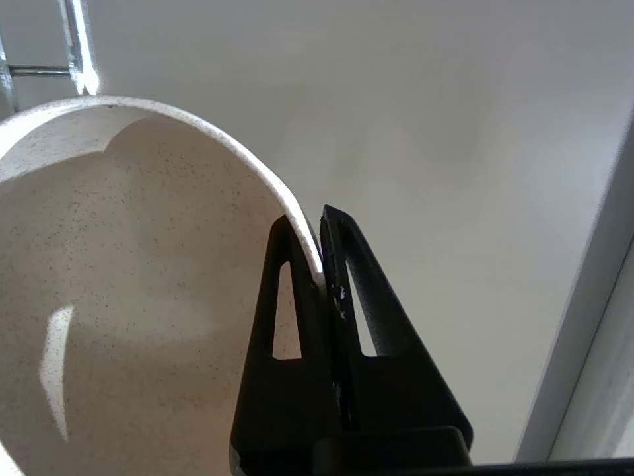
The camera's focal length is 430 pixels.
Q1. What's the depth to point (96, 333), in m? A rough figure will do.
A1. 0.18 m

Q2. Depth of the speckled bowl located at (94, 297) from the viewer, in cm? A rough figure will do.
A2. 18 cm

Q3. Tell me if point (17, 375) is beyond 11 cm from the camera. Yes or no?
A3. Yes

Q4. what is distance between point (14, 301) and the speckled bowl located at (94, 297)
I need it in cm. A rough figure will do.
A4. 3 cm

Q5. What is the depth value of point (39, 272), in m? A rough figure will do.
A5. 0.17 m

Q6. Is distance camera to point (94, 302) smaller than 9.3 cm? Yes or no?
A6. No

